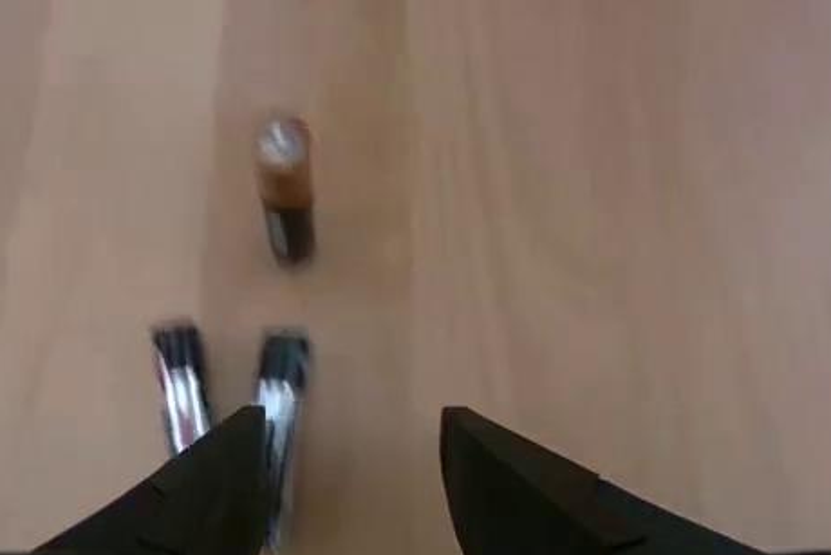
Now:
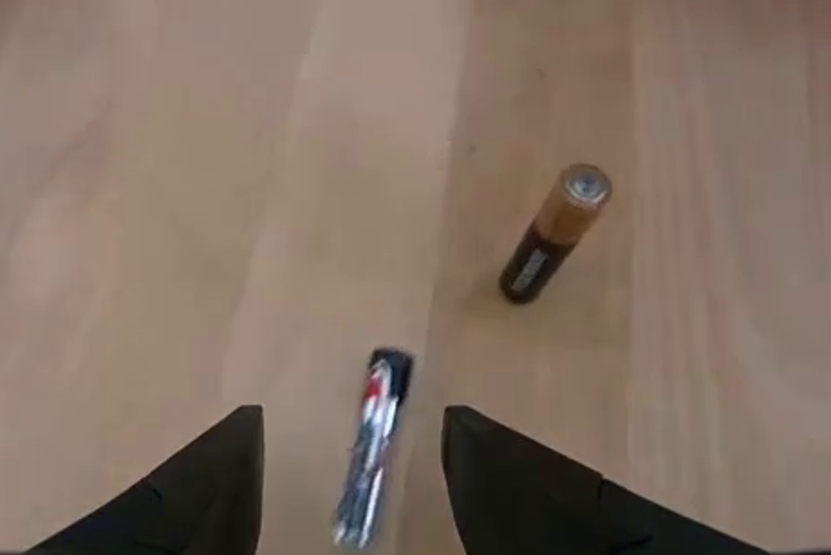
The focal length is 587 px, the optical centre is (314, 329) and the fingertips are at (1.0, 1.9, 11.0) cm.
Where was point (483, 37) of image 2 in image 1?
out of view
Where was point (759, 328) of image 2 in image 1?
[538, 249]
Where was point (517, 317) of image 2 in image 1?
[294, 273]
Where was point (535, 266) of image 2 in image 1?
[280, 230]
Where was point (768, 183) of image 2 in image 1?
[545, 100]
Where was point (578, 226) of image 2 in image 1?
[294, 184]
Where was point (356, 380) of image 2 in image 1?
[146, 362]
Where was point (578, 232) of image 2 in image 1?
[304, 191]
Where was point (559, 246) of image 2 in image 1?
[293, 208]
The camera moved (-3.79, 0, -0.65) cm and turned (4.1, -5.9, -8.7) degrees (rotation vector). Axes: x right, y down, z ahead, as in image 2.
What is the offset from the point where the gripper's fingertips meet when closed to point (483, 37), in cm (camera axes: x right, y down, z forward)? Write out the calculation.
Same point in image 1: out of view, so can't triangulate
Depth by eye ≈ 17.3 cm
Right of the camera = (x - centre x) × depth / focal length = (483 - 314) × 17.3 / 587 = 5.0 cm
Down from the camera = (y - centre y) × depth / focal length = (37 - 329) × 17.3 / 587 = -8.6 cm
From the fingertips = (right, down, depth) - fingertips = (5.0, -8.6, 17.3) - (1.0, 1.9, 11.0) = (4.0, -10.5, 6.3) cm
Would the fingertips close on that exact spot? no
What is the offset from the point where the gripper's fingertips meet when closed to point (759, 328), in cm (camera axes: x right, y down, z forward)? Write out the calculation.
Same point in image 1: (538, 249)
Lens distortion: small
Corrected for the turn = (538, 249) rotated by (-4.1, 5.9, 8.7) degrees = (616, 329)
Parallax in x = 616 - 759 = -143 px
Pixels from centre = 616 - 314 = 302 px
Depth = (focal length × move right - pixels from centre × move ahead) / parallax = (587 × (-3.79) - 302 × (-0.65)) / (-143) = (-2224.73 - (-196.3)) / (-143) = -2028.43 / (-143) = 14.2 cm
Right of the camera = (x - centre x) × depth / focal length = (759 - 314) × 14.2 / 587 = 10.8 cm
Down from the camera = (y - centre y) × depth / focal length = (328 - 329) × 14.2 / 587 = 0.0 cm
From the fingertips = (right, down, depth) - fingertips = (10.8, 0.0, 14.2) - (1.0, 1.9, 11.0) = (9.8, -1.9, 3.2) cm
Would the fingertips close on that exact spot? no
